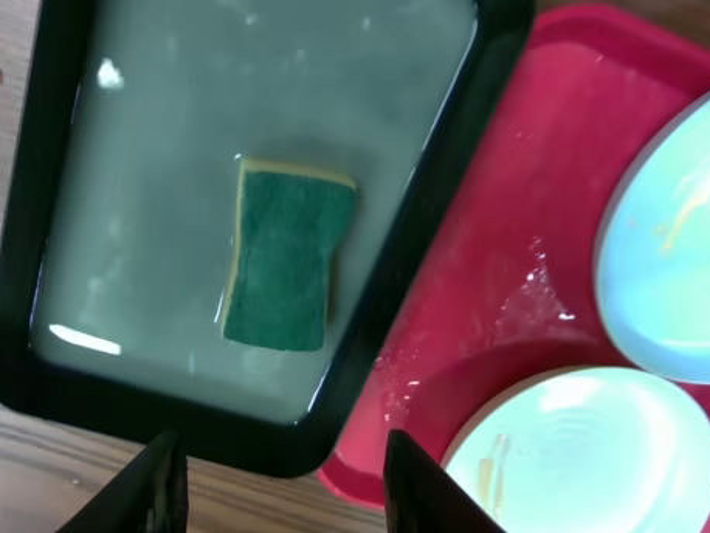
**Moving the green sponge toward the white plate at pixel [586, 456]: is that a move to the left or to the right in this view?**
right

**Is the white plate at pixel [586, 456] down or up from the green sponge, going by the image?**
down

